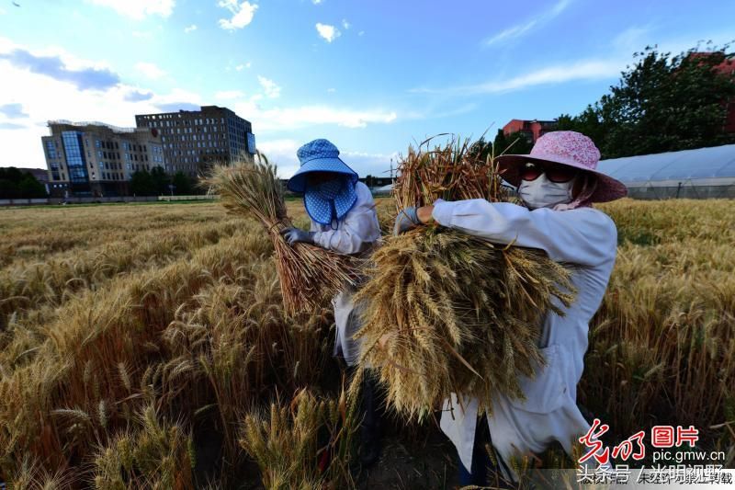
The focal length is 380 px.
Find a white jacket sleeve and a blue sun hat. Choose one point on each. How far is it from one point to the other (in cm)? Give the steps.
White jacket sleeve: pixel (535, 229), depth ≈ 91.8 cm
Blue sun hat: pixel (328, 190), depth ≈ 160.1 cm
Difference across the image ≈ 60.0 cm
Depth difference = 160.1 − 91.8 = 68.3 cm
Total distance = √(difference across the image² + depth difference²) = √(60.0² + 68.3²) = 90.9 cm
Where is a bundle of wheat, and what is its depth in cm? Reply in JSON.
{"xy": [455, 295], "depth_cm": 96.8}
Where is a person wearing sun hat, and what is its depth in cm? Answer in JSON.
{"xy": [565, 336], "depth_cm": 107.1}
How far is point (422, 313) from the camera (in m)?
0.910
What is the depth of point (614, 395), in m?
1.424
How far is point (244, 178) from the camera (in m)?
1.785
